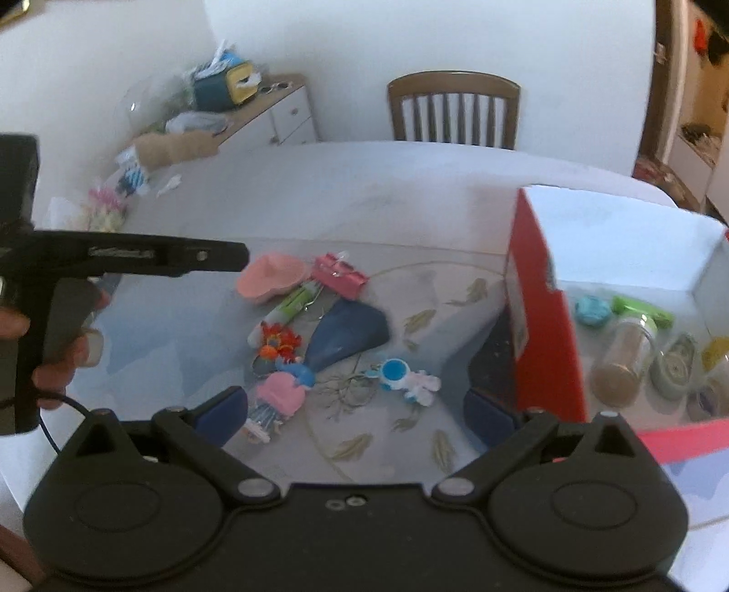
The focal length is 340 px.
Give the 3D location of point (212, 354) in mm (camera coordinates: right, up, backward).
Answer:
(-146, -42, -318)

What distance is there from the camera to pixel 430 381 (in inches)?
10.07

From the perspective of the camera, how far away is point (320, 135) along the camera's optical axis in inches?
47.99

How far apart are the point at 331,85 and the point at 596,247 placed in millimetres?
1140

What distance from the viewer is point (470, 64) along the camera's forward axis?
859 millimetres

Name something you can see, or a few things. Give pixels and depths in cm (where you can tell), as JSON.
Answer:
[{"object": "white table", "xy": [346, 191], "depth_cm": 47.3}, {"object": "red cardboard box", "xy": [531, 292], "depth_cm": 22.6}, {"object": "glass jar", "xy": [624, 360]}, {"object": "pink box", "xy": [340, 276], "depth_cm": 32.4}, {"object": "green marker", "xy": [292, 305], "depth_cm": 32.3}]

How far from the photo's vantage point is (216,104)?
0.845m

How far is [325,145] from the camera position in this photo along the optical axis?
60.4 centimetres

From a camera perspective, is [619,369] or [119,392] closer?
[619,369]

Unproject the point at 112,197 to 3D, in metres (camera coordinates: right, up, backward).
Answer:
(-0.517, 0.244, -0.551)

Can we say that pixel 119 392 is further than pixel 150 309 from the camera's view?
No

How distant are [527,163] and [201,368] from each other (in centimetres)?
55.7

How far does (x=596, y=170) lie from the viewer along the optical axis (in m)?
0.449

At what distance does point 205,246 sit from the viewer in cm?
17.7

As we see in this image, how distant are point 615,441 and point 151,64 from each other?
4.055 ft

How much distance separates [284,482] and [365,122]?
1243mm

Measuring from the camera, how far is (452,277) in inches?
13.32

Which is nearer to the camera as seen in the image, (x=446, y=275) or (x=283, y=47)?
(x=446, y=275)
